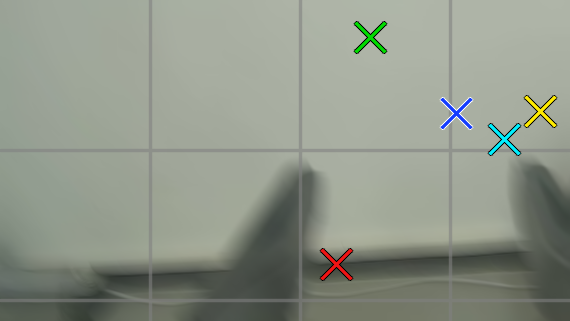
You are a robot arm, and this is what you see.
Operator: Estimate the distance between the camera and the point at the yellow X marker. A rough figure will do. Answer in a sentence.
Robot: The depth of the point at the yellow X marker is 556 millimetres.
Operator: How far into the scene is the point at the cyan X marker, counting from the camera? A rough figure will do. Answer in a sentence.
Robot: The camera is separated from the point at the cyan X marker by 595 millimetres.
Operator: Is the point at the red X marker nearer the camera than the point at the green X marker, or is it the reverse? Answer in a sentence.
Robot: Looking at the point at the red X marker and the point at the green X marker, the camera sits closer to the point at the green X marker.
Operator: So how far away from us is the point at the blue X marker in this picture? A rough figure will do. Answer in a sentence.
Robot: In this image, the depth of the point at the blue X marker is roughly 591 millimetres.
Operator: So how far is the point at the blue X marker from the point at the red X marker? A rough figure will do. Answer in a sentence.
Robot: The distance from the point at the blue X marker to the point at the red X marker is 340 millimetres.
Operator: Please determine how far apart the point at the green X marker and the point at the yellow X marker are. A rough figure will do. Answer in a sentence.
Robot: The Euclidean distance from the point at the green X marker to the point at the yellow X marker measures 233 millimetres.
